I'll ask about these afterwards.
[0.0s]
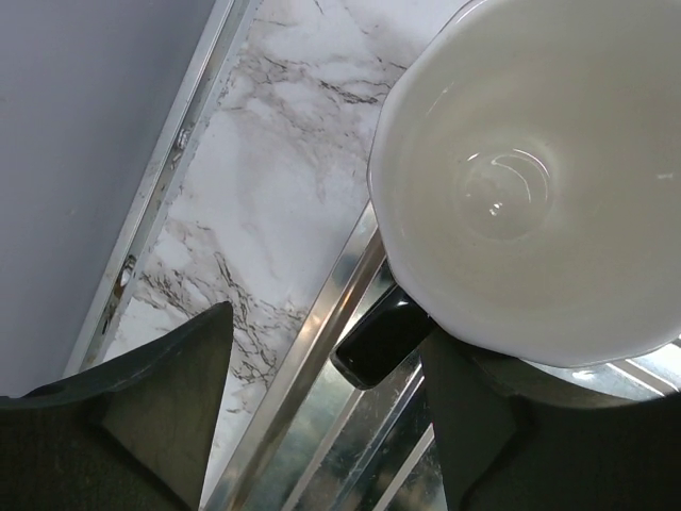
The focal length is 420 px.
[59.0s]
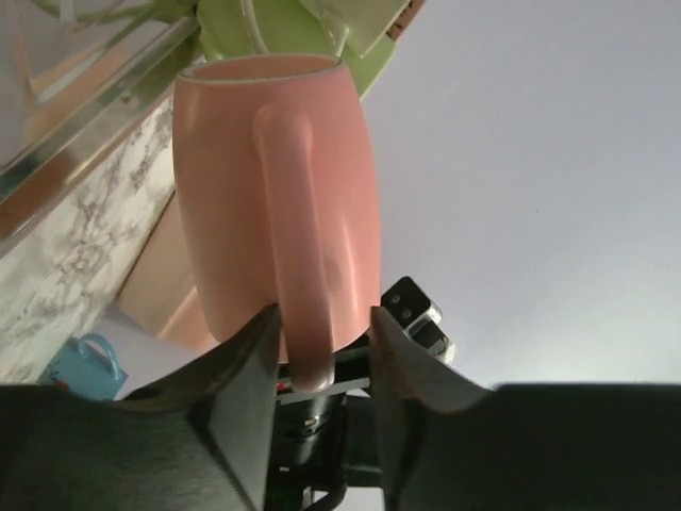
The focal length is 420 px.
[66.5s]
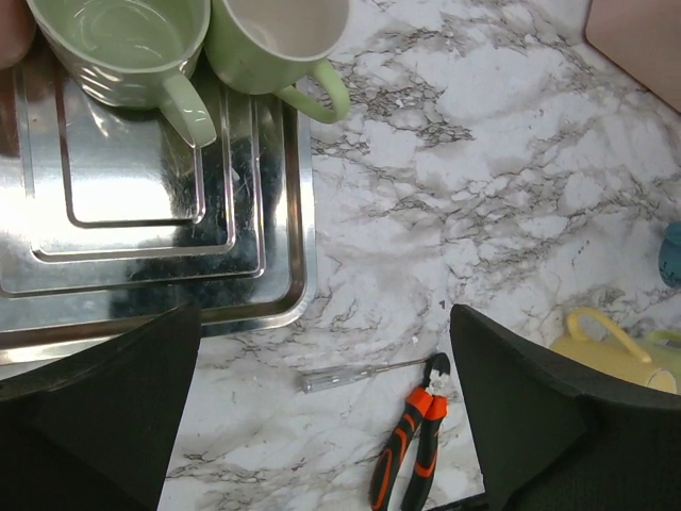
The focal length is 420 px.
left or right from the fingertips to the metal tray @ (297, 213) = left
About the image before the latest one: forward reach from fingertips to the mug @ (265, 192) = 1.6 cm
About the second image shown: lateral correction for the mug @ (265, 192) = 1.7 cm to the left
